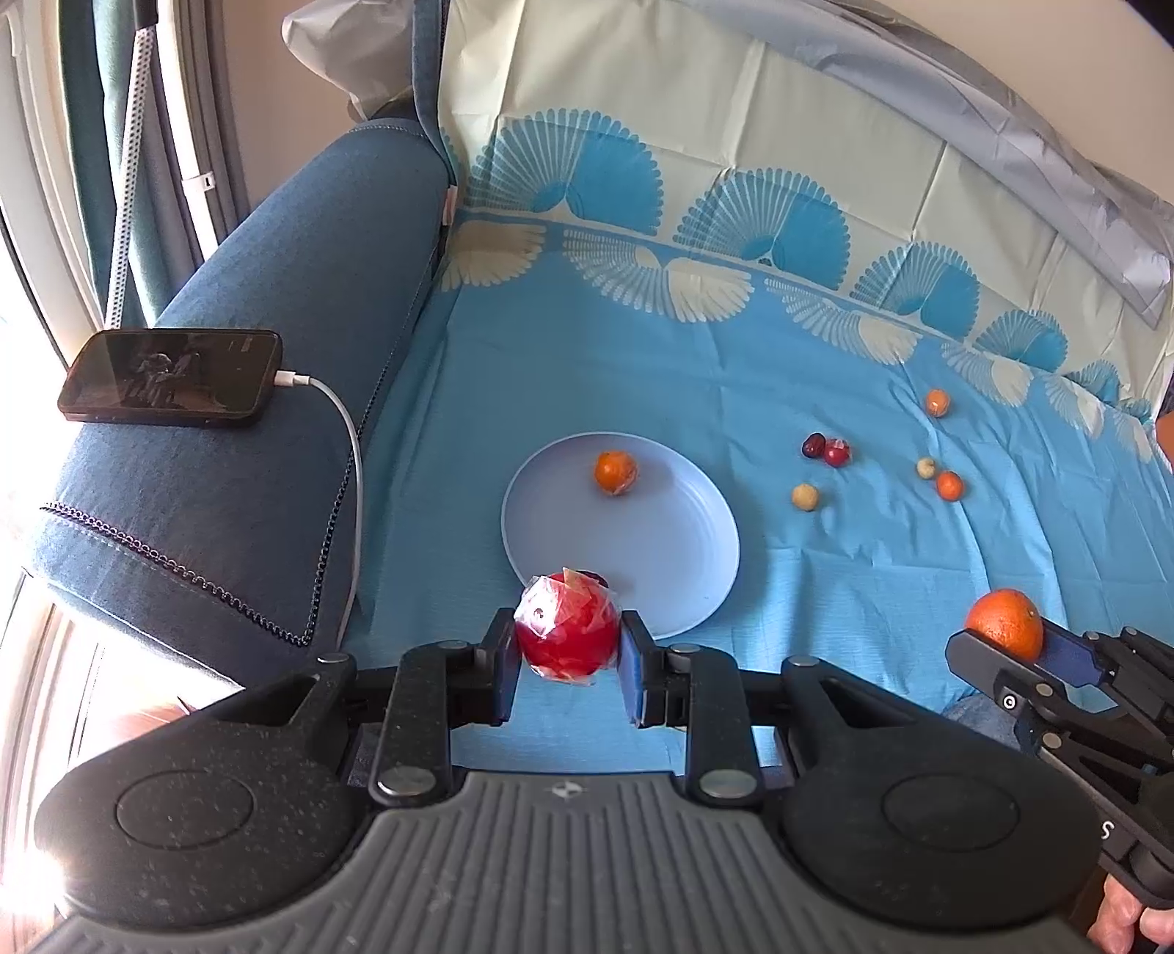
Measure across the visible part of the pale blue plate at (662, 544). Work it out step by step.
Actual size ≈ 20.3 cm
Edges: (512, 480), (736, 573)
Apparent size = √((736 − 512)² + (573 − 480)²) = 243 px
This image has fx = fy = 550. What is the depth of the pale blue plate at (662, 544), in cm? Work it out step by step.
Depth = focal length × actual size ÷ apparent size = 550 × 20.3 ÷ 243 = 45.9 cm
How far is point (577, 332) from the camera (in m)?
0.62
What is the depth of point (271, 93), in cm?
67.7
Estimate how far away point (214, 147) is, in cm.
67.3
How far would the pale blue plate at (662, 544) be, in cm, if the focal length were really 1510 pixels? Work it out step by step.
Depth = focal length × actual size ÷ apparent size = 1510 × 20.3 ÷ 243 = 126.1 cm
